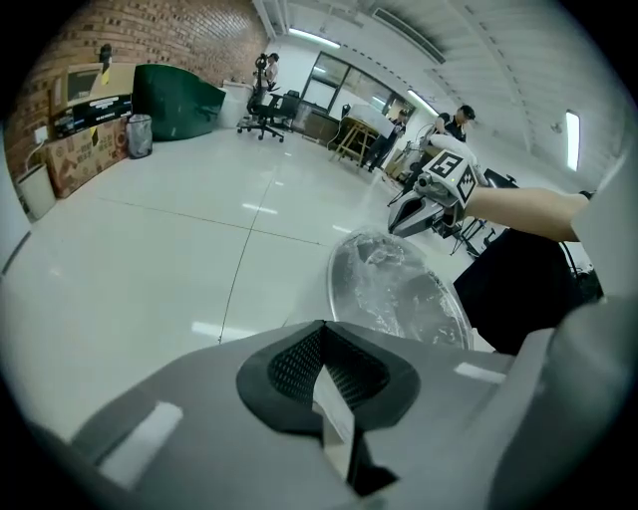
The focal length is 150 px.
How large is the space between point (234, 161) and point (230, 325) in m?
1.11

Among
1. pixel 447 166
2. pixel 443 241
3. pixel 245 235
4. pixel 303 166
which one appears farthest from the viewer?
pixel 443 241

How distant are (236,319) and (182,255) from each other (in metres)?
0.27

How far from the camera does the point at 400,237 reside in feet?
0.83

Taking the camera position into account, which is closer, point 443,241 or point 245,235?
point 245,235

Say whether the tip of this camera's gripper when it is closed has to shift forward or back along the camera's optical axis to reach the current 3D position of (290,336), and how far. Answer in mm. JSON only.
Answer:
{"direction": "back", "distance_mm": 28}

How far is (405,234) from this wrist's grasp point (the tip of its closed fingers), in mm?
218

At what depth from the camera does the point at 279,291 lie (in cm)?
43.0

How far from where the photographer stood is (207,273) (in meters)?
0.37

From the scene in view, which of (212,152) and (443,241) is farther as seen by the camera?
(443,241)

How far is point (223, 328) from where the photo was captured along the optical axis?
0.30 m

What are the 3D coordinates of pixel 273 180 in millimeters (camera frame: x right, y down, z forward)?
(-310, -461, 915)

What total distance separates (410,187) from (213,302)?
1876 mm

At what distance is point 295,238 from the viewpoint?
0.62 metres

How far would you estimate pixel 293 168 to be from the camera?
122.6 centimetres

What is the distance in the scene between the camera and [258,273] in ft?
1.45

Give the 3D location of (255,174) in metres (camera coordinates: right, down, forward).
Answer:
(-0.427, -0.500, 0.884)

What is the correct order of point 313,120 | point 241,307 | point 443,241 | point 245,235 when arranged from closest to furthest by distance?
point 241,307 → point 245,235 → point 443,241 → point 313,120

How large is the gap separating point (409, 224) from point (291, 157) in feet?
5.36

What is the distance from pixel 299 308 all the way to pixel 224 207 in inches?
20.61

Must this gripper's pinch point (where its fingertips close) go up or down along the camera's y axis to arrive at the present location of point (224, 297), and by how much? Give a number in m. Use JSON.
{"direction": "down", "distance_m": 0.071}

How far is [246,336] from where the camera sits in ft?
1.02

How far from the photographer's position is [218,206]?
22.20 inches

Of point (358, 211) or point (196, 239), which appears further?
point (358, 211)

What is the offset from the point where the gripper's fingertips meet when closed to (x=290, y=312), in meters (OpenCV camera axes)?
(-0.092, 0.120, 0.290)

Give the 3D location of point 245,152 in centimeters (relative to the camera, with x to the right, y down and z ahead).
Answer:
(-66.8, -87.4, 112.3)

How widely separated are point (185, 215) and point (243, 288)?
396mm
